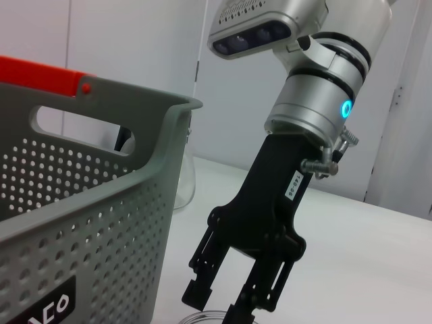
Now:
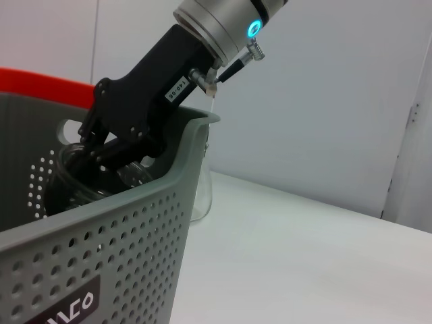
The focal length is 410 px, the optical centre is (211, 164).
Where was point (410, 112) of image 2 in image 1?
[393, 94]
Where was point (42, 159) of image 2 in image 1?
[15, 148]
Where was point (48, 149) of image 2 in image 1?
[21, 137]
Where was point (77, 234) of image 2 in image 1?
[48, 234]
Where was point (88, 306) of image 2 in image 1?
[64, 308]
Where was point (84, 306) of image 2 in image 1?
[59, 309]
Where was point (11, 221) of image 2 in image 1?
out of view
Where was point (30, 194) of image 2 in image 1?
[4, 185]
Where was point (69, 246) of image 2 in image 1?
[40, 246]
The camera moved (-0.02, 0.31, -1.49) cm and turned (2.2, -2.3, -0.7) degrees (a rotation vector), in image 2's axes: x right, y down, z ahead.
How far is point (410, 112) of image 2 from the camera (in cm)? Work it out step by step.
Same point in image 1: (393, 94)
Lens distortion: small
Corrected for the turn = (393, 94) rotated by (-2.2, 2.3, 0.7) degrees = (413, 111)
Parallax in x = 413 − 410 = 3 px, too small to triangulate
Estimated depth ≈ 79.9 cm
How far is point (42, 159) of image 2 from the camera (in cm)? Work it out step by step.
Same point in image 1: (15, 148)
Lens distortion: small
Corrected for the turn = (15, 148) rotated by (-2.2, 2.3, 0.7) degrees = (35, 162)
Parallax in x = 35 − 42 = -7 px, too small to triangulate
Estimated depth ≈ 42.2 cm
